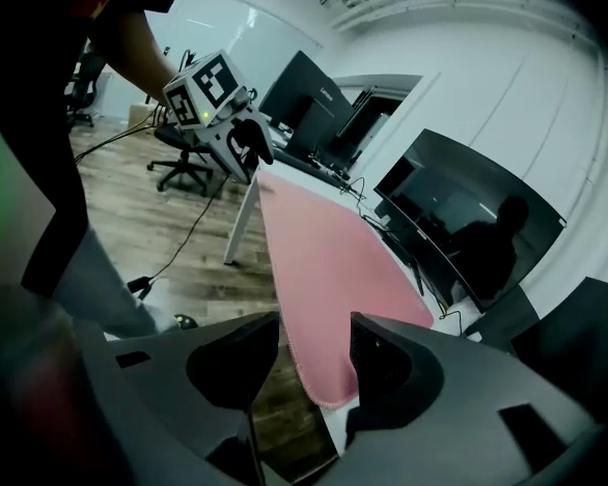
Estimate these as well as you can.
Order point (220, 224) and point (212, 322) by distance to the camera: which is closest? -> point (212, 322)
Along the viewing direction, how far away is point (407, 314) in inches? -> 10.3 inches
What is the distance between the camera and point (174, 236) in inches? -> 35.0 inches
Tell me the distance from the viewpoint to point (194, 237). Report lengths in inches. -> 38.6 inches
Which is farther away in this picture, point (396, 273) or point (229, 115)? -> point (396, 273)
